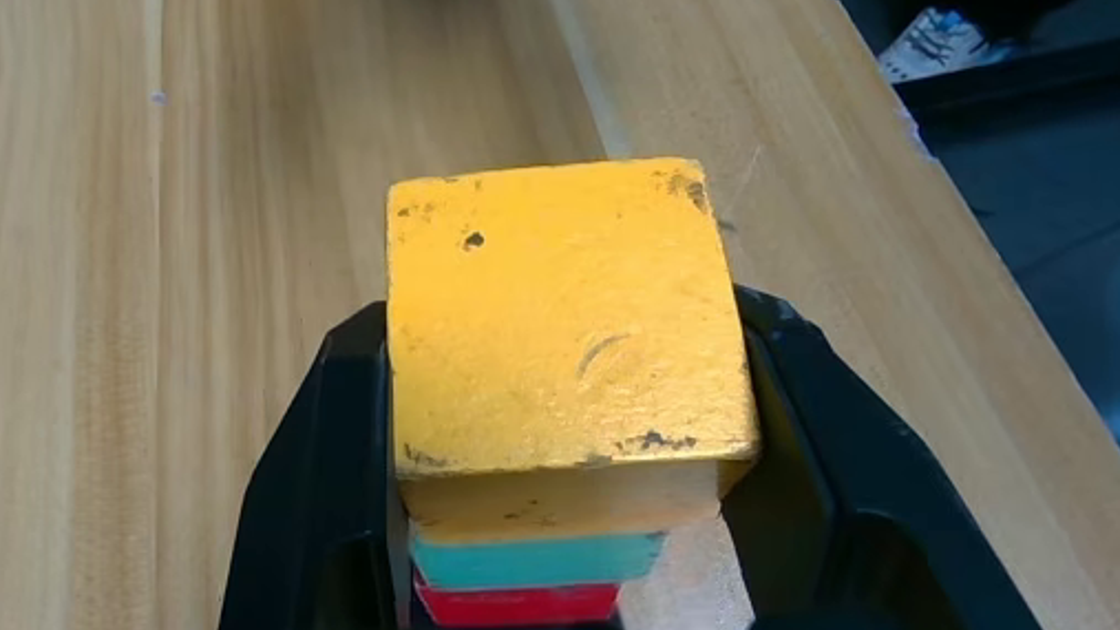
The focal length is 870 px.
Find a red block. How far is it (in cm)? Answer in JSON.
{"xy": [562, 604], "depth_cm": 16.4}
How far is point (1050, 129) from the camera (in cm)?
113.1
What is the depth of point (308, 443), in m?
0.092
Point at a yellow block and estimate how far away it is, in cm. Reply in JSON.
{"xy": [573, 387], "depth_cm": 9.6}
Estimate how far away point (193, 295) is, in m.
0.255
